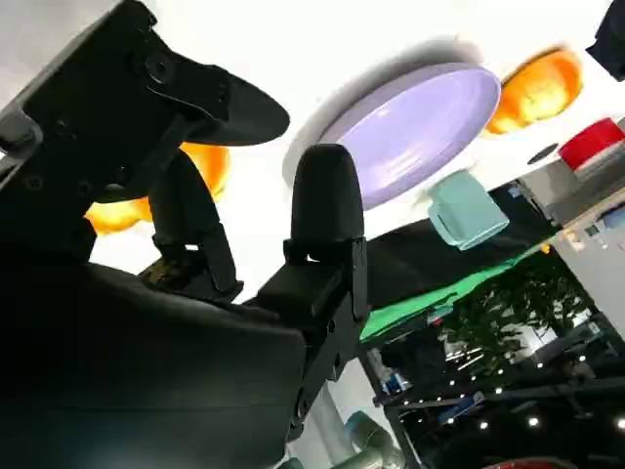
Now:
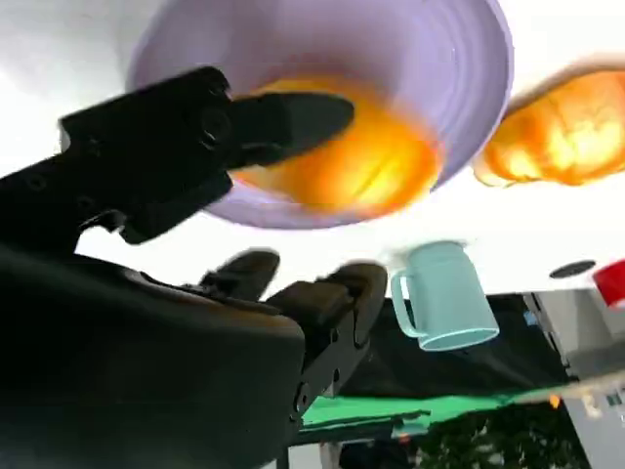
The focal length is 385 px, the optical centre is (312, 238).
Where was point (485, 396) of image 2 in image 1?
[497, 265]
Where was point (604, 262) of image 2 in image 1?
[565, 141]
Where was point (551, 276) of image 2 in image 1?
[528, 163]
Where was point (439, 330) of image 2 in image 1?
[471, 234]
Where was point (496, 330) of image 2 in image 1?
[507, 221]
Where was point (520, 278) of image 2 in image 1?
[506, 173]
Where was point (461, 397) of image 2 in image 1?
[479, 272]
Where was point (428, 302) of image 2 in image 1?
[457, 219]
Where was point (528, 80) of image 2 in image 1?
[502, 75]
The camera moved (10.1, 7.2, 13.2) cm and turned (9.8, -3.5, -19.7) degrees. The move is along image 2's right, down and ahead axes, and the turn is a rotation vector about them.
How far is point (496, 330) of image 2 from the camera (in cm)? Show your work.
Same point in image 1: (507, 221)
Lens distortion: small
Corrected for the turn = (507, 221) rotated by (-9.8, 3.5, 19.7) degrees = (524, 361)
Parallax in y = 361 - 330 = 31 px
Pixels from centre = 361 - 238 = 123 px
Depth = (focal length × move down - pixels from centre × move ahead) / parallax = (385 × 7.2 - 123 × 13.2) / 31 = (2772 - 1623.6) / 31 = 1148.4 / 31 = 37.0 cm
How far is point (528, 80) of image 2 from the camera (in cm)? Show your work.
Same point in image 1: (502, 75)
Lens distortion: small
Corrected for the turn = (502, 75) rotated by (-9.8, 3.5, 19.7) degrees = (556, 218)
Parallax in y = 218 - 80 = 138 px
Pixels from centre = 218 - 238 = -20 px
Depth = (focal length × move down - pixels from centre × move ahead) / parallax = (385 × 7.2 - (-20) × 13.2) / 138 = (2772 - (-264)) / 138 = 3036 / 138 = 22.0 cm
